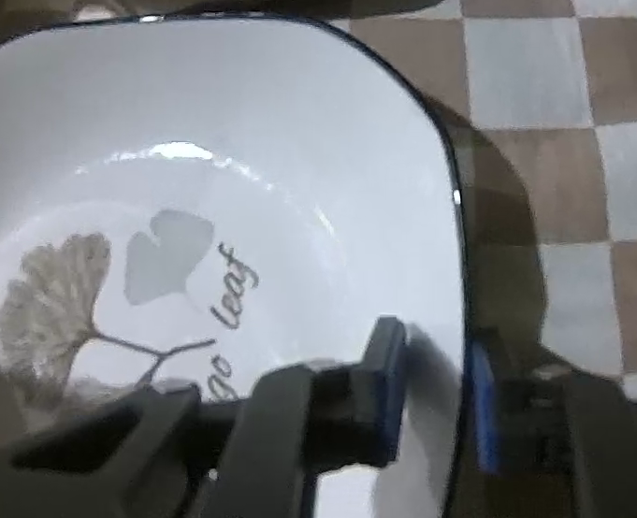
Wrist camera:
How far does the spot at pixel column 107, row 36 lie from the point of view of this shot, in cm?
The camera is 18.0cm from the spot at pixel column 107, row 36.
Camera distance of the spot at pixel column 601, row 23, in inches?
I'd say 8.1in.
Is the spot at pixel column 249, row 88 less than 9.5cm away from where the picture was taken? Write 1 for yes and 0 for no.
0
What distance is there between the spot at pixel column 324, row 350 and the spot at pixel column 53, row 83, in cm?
They're about 10.7cm apart.
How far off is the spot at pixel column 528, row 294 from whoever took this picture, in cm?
I'd estimate 18.3cm.
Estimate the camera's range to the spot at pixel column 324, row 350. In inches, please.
I'd say 6.8in.
